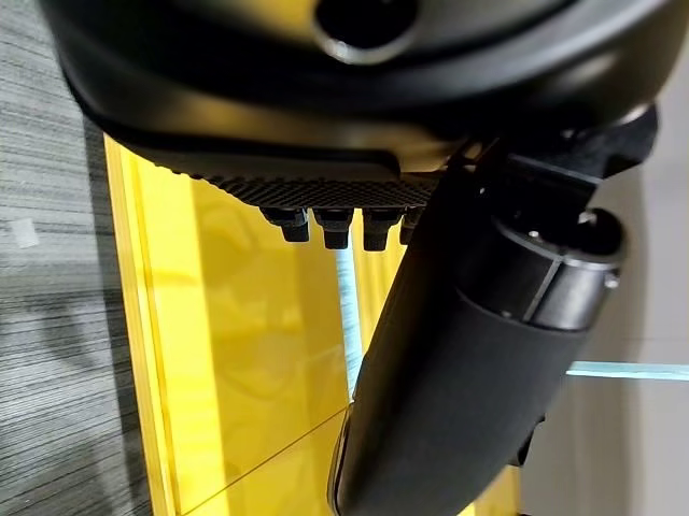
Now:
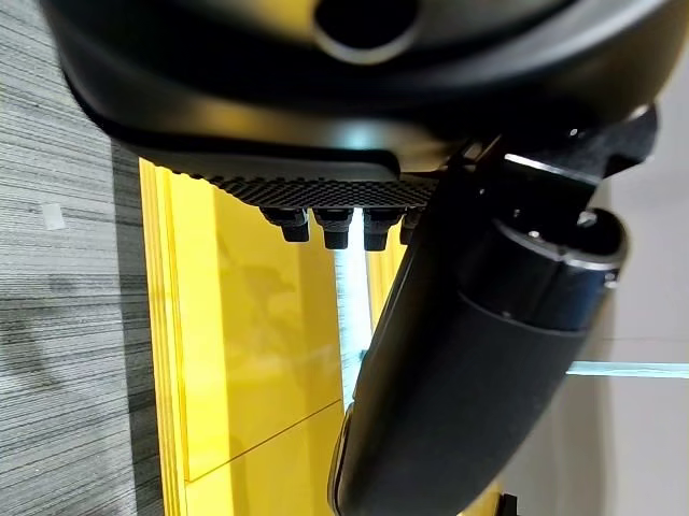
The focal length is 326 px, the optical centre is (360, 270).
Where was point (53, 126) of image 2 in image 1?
[19, 133]
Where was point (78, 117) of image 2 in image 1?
[46, 121]
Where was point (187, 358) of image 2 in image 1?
[173, 385]
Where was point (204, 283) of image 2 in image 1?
[188, 301]
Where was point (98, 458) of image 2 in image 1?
[92, 483]
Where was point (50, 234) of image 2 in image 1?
[23, 253]
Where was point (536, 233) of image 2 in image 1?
on the gripper
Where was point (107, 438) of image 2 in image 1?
[100, 461]
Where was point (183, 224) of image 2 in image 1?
[161, 237]
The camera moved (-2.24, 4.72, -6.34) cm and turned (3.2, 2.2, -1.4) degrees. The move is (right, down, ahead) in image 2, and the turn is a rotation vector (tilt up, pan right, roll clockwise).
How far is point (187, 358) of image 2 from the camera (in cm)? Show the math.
Same point in image 1: (173, 385)
Lens distortion: small
Without the rotation = (173, 385) rotated by (-3.2, -2.2, 1.4) degrees = (149, 404)
Shift in y = 404 - 358 = 46 px
Pixels from centre = 404 - 270 = 134 px
Depth = (focal length * move down - pixels from centre * move ahead) / shift = (326 * 4.72 - 134 * (-6.34)) / 46 = (1538.72 - (-849.56)) / 46 = 2388.28 / 46 = 51.9 cm
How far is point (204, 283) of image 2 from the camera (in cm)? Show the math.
Same point in image 1: (188, 301)
Lens distortion: small
Without the rotation = (188, 301) rotated by (-3.2, -2.2, 1.4) degrees = (169, 316)
Shift in x = 169 - 204 = -35 px
Pixels from centre = 169 - 360 = -191 px
Depth = (focal length * move right - pixels from centre * move ahead) / shift = (326 * (-2.24) - (-191) * (-6.34)) / (-35) = (-730.24 - 1210.94) / (-35) = -1941.18 / (-35) = 55.5 cm
